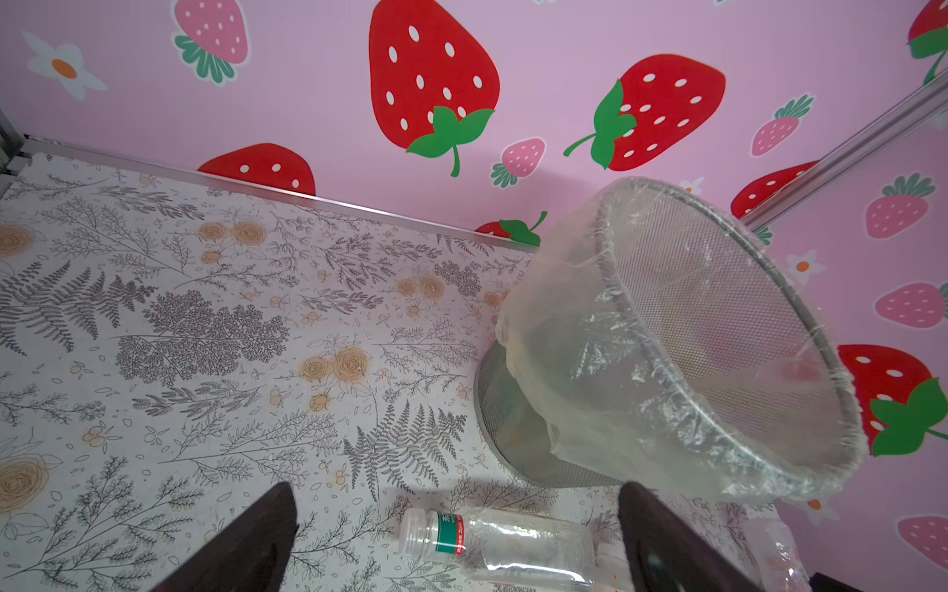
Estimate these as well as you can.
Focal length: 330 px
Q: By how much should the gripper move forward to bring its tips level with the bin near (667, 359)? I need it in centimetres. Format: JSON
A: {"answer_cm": 10.4}
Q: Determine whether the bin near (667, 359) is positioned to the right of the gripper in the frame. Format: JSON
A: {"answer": true}
